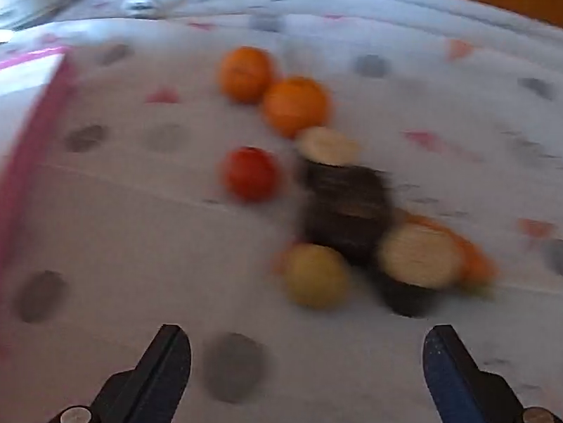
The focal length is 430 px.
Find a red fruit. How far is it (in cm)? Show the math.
Position in the image: (250, 172)
Opposite edges: (221, 175), (282, 175)
Span in pixels = 282 − 221 = 61 px
Actual span ≈ 3.1 cm
Distance = focal length × actual span / span in pixels = 430 × 3.1 / 61 = 21.9 cm
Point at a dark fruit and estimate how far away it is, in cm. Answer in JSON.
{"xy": [347, 210], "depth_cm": 19.7}
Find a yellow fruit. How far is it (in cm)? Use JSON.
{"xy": [317, 274], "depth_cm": 17.8}
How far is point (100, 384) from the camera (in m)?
0.153
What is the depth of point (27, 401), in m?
0.142
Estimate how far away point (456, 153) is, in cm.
26.4
